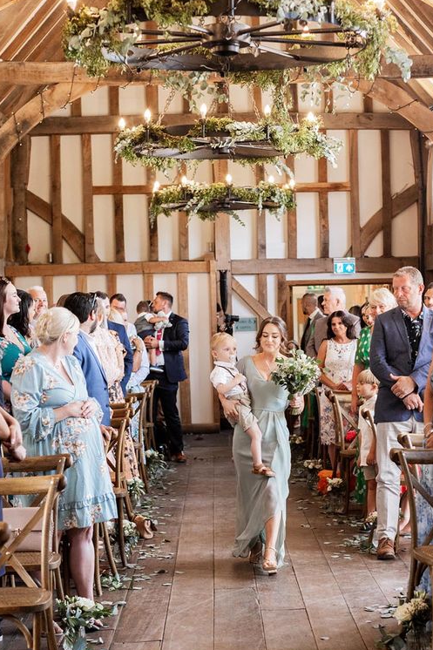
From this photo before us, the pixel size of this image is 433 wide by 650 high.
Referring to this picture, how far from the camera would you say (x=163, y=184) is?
1633 centimetres

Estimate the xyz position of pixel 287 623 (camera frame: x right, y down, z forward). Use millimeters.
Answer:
(367, 1534, 5278)

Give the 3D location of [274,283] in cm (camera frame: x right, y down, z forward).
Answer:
(93, -66, 1642)

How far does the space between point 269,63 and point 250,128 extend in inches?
107

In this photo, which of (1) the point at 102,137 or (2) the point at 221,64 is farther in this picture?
(1) the point at 102,137

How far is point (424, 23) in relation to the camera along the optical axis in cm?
1270

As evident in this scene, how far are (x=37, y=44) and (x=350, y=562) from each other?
994cm

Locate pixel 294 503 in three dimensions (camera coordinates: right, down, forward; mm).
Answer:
(684, 1556, 8972)

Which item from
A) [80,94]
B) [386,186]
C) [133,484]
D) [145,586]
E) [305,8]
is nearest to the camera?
[305,8]

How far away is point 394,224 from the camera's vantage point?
16443 millimetres

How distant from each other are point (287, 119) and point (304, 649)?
179 inches

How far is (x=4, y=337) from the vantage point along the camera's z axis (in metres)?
5.88

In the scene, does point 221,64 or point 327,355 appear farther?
point 327,355

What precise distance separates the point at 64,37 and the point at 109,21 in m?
0.41

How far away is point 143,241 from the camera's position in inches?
649

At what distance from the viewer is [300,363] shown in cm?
641

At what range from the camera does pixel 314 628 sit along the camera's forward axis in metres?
5.17

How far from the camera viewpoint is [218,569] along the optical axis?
6546 mm

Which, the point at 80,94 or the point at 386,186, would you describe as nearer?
the point at 80,94

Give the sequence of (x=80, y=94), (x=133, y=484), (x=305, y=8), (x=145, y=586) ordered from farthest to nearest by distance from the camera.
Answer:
(x=80, y=94)
(x=133, y=484)
(x=145, y=586)
(x=305, y=8)

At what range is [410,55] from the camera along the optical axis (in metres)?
12.2

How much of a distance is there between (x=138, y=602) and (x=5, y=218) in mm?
11149

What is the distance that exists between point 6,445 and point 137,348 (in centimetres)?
617
